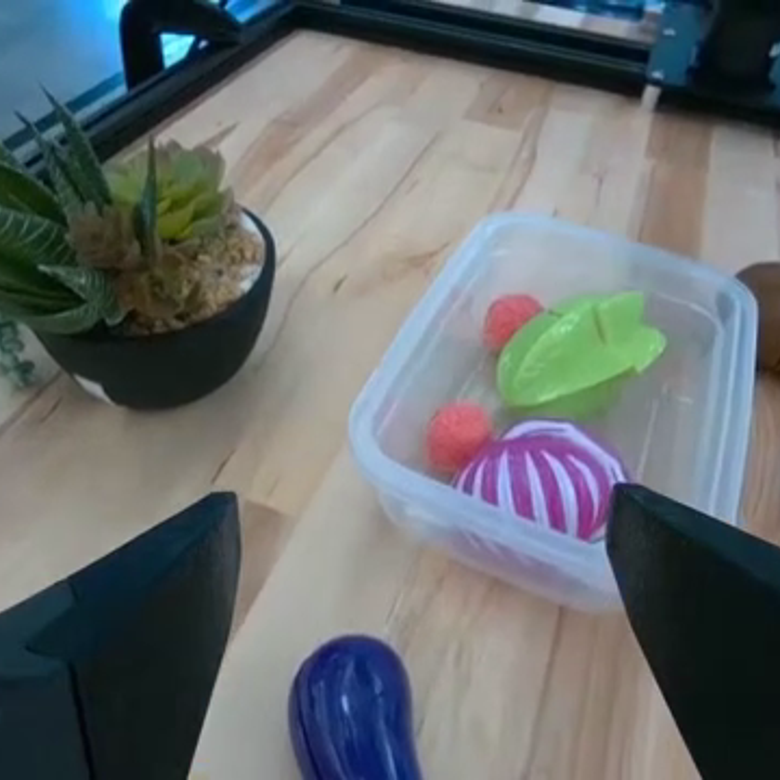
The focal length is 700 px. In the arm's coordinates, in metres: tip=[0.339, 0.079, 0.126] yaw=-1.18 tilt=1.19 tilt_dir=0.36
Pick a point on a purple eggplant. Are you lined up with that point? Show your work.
Purple eggplant: pixel (354, 709)
Where the gripper would land, going straight down: below the image
Gap right in the image ≈ -0.002 m
Gap up in the image ≈ 0.015 m
Image right, in the arm's axes = (cos(yaw), sin(yaw)) = (cos(-1.18), sin(-1.18)) = (0.381, -0.925)
Image up, in the arm's axes = (-sin(yaw), cos(yaw)) = (0.925, 0.381)
Move = gap right × image right + gap up × image up = -0.002 × (0.381, -0.925) + 0.015 × (0.925, 0.381) = (0.013, 0.008) m
Target = tip + move = (0.339, 0.079) + (0.013, 0.008) = (0.352, 0.087) m
Length of the move = √(0.013² + 0.008²) = 0.015 m
Lined up (within 0.02 m)? 0.015 < 0.02, so yes
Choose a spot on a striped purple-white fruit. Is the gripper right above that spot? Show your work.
Striped purple-white fruit: pixel (542, 477)
Where the gripper would land, going straight down: below the image
Gap right in the image ≈ 0.058 m
Gap up in the image ≈ 0.084 m
Image right, in the arm's axes = (cos(yaw), sin(yaw)) = (cos(-1.18), sin(-1.18)) = (0.381, -0.925)
Image up, in the arm's axes = (-sin(yaw), cos(yaw)) = (0.925, 0.381)
Move = gap right × image right + gap up × image up = 0.058 × (0.381, -0.925) + 0.084 × (0.925, 0.381) = (0.100, -0.022) m
Target = tip + move = (0.339, 0.079) + (0.100, -0.022) = (0.439, 0.057) m
Length of the move = √(0.100² + (-0.022)²) = 0.102 m
Lined up (within 0.02 m)? 0.102 ≥ 0.02, so no
